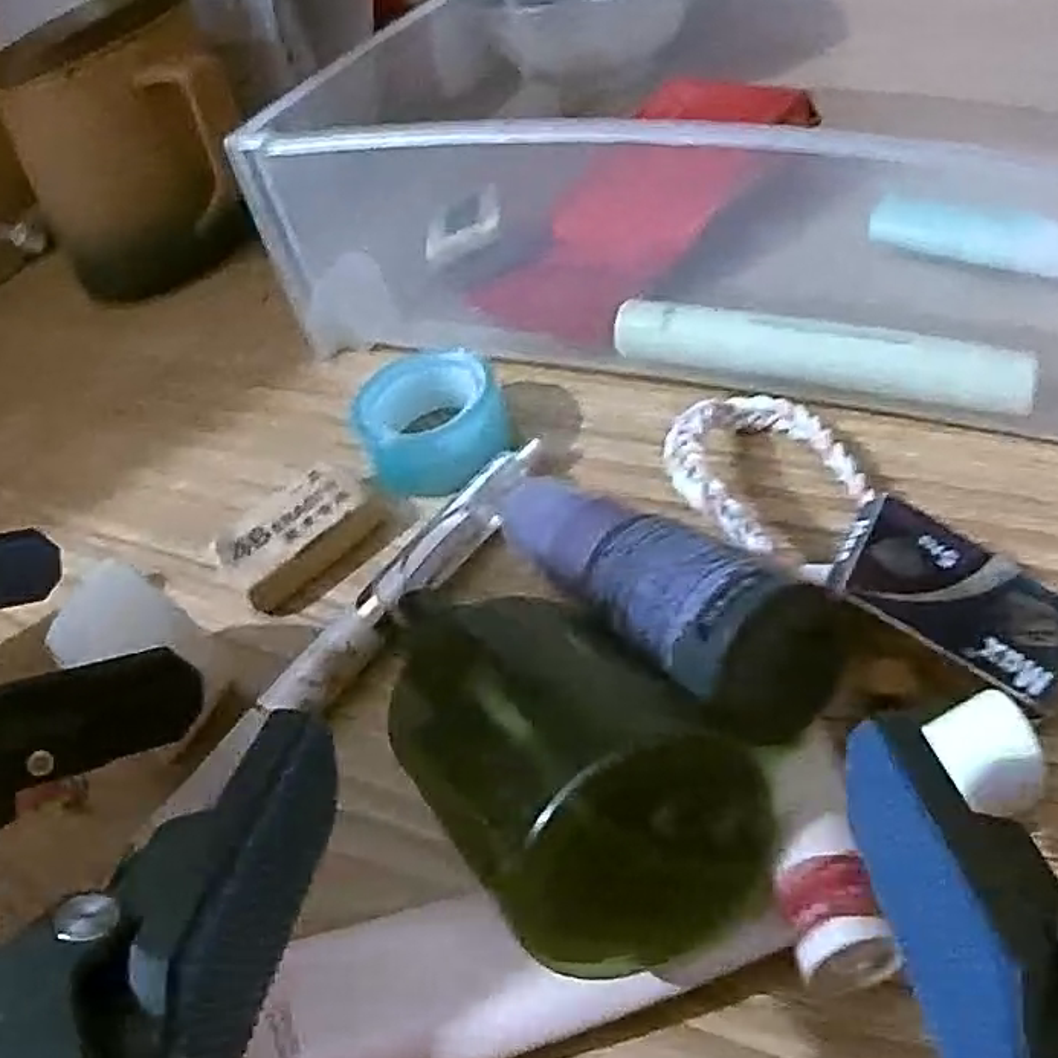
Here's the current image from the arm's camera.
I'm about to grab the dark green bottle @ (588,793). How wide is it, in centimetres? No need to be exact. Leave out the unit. 4
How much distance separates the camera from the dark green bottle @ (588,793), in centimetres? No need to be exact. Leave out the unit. 11
